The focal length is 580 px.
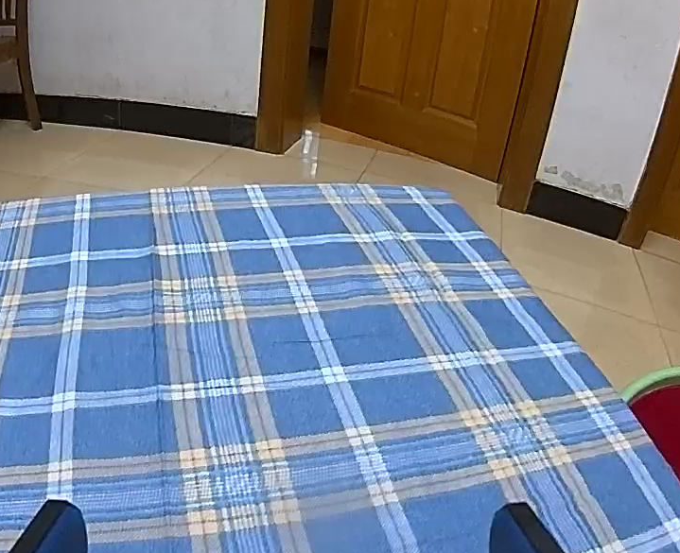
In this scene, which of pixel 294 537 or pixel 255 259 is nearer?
pixel 294 537

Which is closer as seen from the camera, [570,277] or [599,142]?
[570,277]

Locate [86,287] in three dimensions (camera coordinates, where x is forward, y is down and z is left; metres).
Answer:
(0.373, 0.005, 0.173)

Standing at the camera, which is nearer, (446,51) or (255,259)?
(255,259)

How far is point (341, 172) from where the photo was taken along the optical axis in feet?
6.647

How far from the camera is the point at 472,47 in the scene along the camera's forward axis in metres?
1.976

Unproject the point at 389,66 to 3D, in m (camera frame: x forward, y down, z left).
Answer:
(2.177, -0.825, -0.200)

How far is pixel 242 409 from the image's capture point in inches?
11.76

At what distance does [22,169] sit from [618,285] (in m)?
2.031

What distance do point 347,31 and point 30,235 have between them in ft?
6.639

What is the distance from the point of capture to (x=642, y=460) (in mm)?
298

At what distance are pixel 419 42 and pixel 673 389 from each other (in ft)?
6.324

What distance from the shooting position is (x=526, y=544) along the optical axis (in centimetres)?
9.1

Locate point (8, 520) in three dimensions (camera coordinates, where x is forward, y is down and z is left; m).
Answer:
(0.218, 0.109, 0.151)

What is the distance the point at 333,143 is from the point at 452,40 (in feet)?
2.037

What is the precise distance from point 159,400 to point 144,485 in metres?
0.057

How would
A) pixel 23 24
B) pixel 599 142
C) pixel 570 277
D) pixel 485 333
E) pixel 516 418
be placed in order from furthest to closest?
pixel 23 24, pixel 599 142, pixel 570 277, pixel 485 333, pixel 516 418

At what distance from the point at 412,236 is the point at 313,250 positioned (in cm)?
9.2

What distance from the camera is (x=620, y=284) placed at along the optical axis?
166.1cm

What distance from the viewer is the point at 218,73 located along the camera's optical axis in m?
1.999

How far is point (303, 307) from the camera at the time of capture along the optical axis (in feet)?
1.258

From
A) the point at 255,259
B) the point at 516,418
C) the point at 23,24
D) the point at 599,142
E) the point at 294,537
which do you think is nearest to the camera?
the point at 294,537

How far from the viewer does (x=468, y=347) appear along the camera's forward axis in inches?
14.51
